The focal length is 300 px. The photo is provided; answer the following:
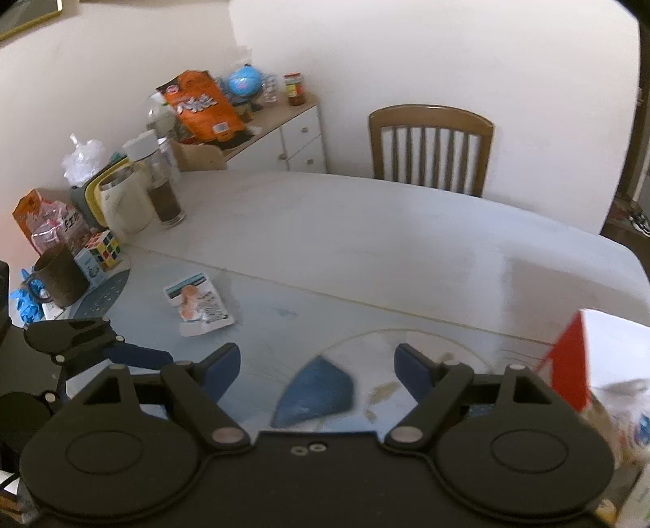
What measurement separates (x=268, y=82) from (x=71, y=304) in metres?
1.122

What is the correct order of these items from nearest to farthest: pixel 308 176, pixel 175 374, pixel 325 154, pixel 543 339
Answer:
1. pixel 175 374
2. pixel 543 339
3. pixel 308 176
4. pixel 325 154

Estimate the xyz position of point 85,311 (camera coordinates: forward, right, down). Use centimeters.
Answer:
(42.9, -42.5, 6.1)

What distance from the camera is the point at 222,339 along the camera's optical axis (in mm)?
357

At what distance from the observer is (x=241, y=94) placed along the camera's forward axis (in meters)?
1.044

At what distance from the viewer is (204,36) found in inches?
33.43

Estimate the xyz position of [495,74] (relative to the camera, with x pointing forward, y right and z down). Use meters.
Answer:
(0.731, 0.609, -0.701)

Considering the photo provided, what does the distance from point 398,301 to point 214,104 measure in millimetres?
663

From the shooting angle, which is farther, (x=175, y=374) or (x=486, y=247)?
(x=486, y=247)

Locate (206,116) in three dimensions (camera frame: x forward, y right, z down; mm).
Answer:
(686, -298, -430)

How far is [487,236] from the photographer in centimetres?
42.4

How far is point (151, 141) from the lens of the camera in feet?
1.487

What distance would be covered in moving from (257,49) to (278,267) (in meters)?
1.141

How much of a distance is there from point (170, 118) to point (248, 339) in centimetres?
79.8

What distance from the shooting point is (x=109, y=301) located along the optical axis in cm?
43.8

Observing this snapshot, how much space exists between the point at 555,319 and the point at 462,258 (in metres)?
0.164

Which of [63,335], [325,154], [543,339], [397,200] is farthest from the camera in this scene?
[325,154]

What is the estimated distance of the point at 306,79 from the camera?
1.049m

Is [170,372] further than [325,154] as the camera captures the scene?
No

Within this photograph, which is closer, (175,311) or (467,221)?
(175,311)

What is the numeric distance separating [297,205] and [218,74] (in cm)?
91.3

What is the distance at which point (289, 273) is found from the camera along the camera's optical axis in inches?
16.76

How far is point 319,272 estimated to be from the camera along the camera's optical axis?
41.9cm
